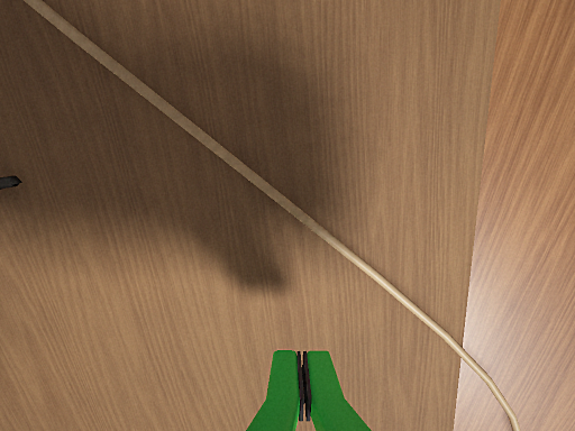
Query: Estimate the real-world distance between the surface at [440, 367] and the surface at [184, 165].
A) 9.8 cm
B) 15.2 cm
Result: B)
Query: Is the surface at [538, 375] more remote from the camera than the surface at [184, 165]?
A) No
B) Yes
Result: B)
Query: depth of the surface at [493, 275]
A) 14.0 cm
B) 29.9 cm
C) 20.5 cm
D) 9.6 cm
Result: A)
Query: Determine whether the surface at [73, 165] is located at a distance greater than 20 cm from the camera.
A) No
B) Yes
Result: A)
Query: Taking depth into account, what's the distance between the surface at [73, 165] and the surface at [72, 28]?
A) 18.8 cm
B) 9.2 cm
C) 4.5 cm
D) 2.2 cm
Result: C)
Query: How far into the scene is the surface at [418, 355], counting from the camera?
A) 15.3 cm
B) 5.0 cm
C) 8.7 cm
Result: A)
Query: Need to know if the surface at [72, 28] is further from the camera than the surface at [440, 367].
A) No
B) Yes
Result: A)
